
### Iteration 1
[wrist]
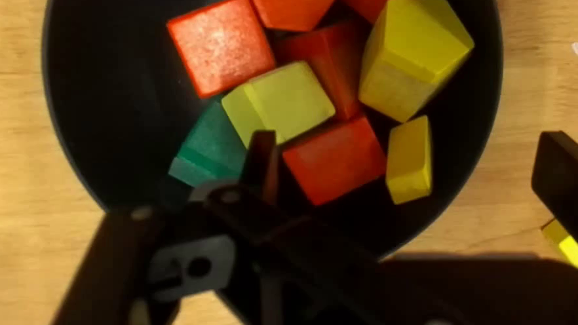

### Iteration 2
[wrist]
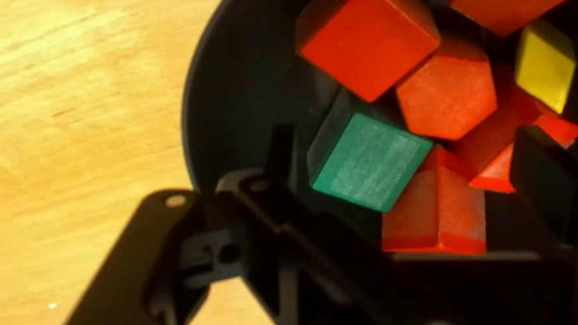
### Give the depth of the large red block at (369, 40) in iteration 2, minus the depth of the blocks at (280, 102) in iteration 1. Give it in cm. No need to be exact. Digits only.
-3

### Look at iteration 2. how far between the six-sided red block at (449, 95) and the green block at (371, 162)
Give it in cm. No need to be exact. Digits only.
4

